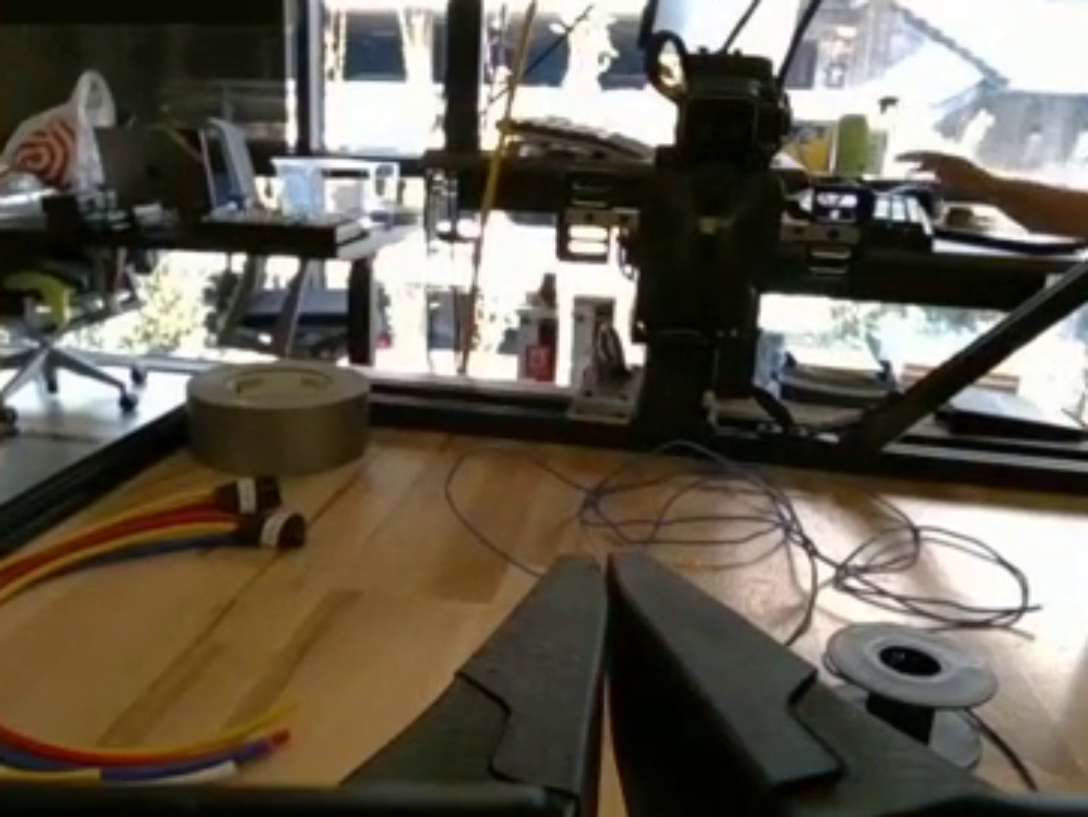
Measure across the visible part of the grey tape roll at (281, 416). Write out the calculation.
Real span ≈ 12.6 cm
Edge pixels: (190, 419), (368, 419)
Apparent span = 368 - 190 = 178 px
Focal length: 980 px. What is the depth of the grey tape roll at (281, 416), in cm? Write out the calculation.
Distance from the camera = focal length × real span / apparent span = 980 × 12.6 / 178 = 69.4 cm
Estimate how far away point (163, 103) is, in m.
3.38
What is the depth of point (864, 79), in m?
3.02
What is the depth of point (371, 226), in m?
2.27
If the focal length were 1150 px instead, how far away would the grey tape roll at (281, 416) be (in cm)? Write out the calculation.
Distance from the camera = focal length × real span / apparent span = 1150 × 12.6 / 178 = 81.4 cm
